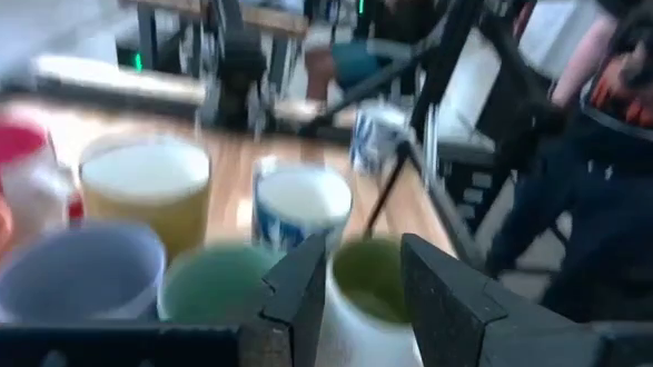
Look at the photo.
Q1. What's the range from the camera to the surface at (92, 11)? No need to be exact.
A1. 159 in

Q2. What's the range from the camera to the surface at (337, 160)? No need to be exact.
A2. 27 in

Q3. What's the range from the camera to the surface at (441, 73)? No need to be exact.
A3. 26 in

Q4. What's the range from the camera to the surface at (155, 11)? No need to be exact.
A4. 63 in

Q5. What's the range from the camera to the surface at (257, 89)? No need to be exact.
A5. 26 in

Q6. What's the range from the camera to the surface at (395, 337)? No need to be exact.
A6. 9 in

